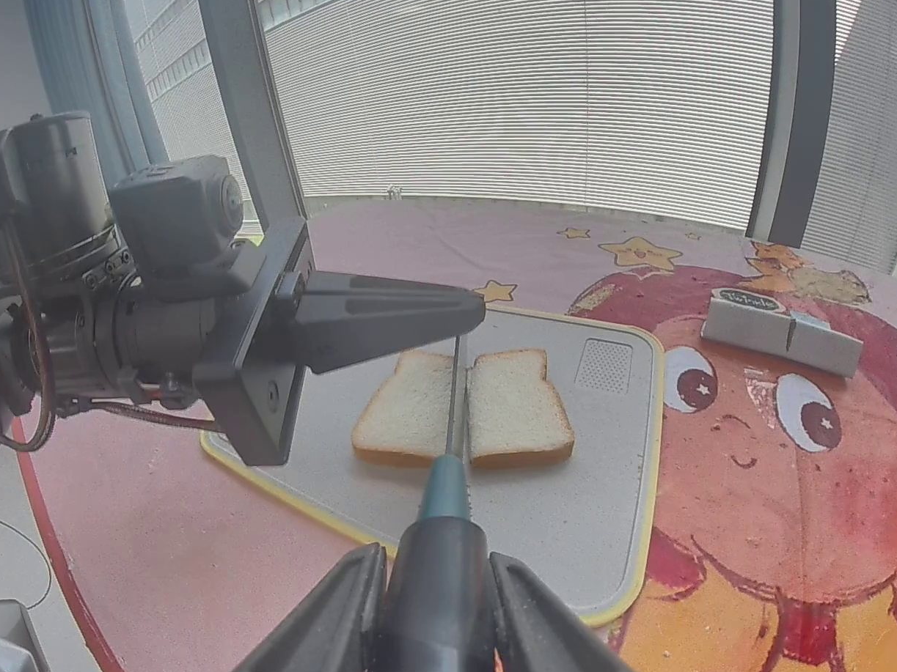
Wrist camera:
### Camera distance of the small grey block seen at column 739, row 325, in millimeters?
approximately 213 mm

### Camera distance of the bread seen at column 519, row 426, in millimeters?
approximately 179 mm

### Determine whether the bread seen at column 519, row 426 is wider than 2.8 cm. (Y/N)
Y

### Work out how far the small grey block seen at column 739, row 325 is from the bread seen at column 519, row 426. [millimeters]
approximately 173 mm

